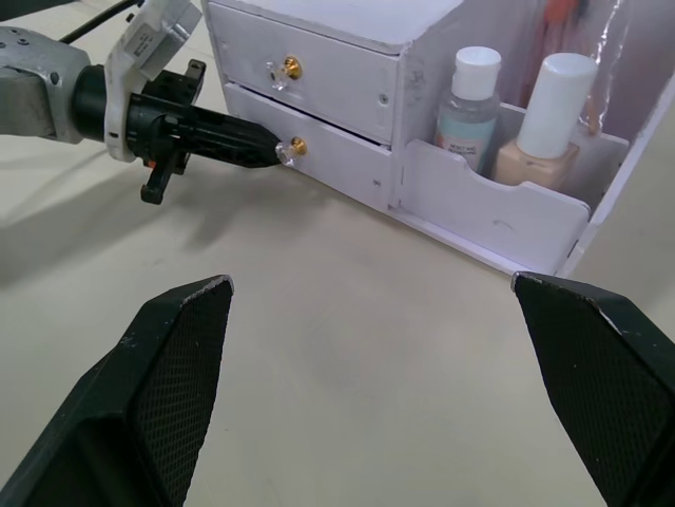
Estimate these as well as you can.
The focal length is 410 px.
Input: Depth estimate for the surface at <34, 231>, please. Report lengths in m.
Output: 0.299 metres
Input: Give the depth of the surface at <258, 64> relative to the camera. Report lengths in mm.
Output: 283 millimetres
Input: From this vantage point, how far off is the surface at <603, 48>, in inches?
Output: 9.8 inches
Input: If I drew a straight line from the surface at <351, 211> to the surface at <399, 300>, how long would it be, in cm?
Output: 8.3 centimetres
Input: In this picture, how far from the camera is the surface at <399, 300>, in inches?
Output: 10.0 inches
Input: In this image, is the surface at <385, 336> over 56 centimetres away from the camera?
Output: No
